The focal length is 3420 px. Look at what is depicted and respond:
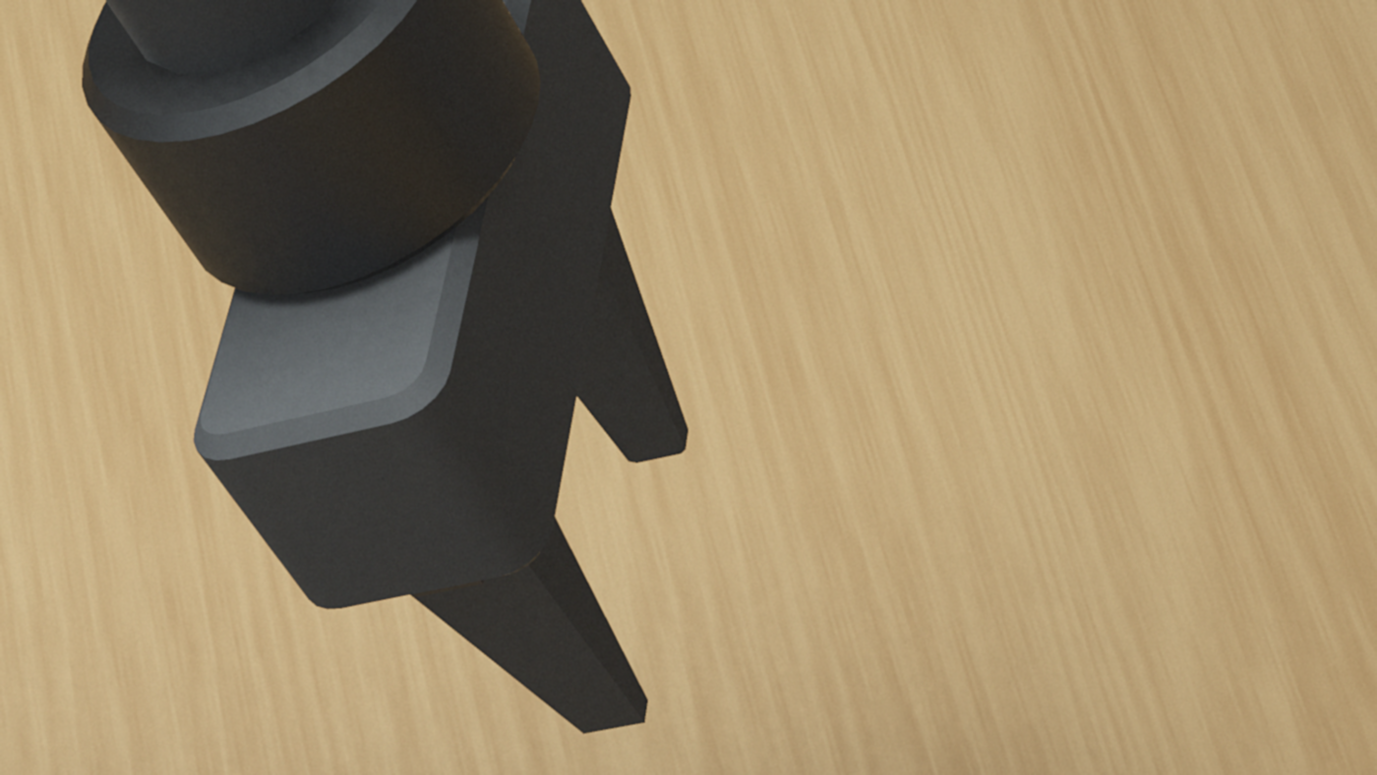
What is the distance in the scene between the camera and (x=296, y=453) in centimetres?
53.8

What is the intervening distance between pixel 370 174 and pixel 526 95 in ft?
0.114

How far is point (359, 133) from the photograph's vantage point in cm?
53.3

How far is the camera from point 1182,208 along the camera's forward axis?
3.201 feet

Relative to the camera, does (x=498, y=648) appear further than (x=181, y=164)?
Yes

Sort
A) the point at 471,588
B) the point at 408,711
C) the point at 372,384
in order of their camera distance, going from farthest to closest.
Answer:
the point at 408,711 > the point at 471,588 > the point at 372,384

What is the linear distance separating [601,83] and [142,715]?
34.1 cm

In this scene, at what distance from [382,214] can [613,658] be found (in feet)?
0.348

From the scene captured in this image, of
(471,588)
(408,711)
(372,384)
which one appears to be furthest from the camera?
(408,711)

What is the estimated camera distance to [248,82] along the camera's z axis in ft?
1.738

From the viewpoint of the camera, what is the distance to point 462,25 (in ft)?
1.778

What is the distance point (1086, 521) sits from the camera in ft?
3.029

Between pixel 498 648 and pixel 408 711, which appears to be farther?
pixel 408 711

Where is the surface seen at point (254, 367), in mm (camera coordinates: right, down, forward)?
(-70, -3, 550)

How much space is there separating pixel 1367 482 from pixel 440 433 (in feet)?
1.486

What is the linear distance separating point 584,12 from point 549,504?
0.105 meters

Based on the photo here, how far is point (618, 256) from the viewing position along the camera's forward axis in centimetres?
64.2

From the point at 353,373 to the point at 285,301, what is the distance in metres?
0.027

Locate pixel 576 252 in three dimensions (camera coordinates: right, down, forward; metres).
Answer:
(-0.019, -0.023, 0.590)

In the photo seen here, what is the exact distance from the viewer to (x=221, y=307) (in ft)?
3.173

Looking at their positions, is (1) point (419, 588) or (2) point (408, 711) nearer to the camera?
(1) point (419, 588)

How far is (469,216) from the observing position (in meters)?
0.556

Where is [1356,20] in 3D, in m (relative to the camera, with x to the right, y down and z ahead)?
(0.197, -0.108, 1.009)
